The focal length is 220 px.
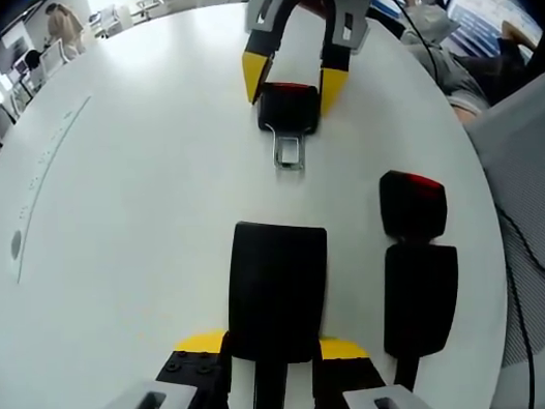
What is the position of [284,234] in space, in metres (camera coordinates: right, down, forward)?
(0.006, 0.015, 0.111)

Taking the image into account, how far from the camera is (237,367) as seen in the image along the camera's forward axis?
0.10 metres

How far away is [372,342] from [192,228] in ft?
0.47

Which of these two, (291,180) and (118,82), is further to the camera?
(118,82)

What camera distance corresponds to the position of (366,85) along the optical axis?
0.712ft

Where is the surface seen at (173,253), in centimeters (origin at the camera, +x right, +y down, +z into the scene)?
(-6.6, 3.1, 13.2)

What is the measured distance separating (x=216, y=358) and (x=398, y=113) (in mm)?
266

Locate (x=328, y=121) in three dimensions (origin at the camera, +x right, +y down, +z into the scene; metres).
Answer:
(0.050, -0.076, 0.184)

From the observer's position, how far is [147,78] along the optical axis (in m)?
0.22

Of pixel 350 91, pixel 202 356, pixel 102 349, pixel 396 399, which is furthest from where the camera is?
pixel 350 91

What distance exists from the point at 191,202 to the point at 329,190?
0.10 metres

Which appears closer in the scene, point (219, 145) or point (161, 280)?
point (161, 280)

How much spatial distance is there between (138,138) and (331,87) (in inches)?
7.04

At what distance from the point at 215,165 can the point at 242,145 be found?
0.088 ft

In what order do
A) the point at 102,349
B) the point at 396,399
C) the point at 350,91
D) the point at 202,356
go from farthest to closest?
1. the point at 350,91
2. the point at 102,349
3. the point at 202,356
4. the point at 396,399

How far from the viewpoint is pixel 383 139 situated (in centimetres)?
18.1

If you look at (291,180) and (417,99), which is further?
(417,99)

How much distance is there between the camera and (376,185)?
0.521ft

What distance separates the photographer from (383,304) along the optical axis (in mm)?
122

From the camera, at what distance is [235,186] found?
0.15 metres

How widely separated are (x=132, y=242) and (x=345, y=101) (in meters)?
0.23

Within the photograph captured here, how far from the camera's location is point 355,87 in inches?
8.35

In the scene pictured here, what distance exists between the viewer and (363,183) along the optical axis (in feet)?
0.52
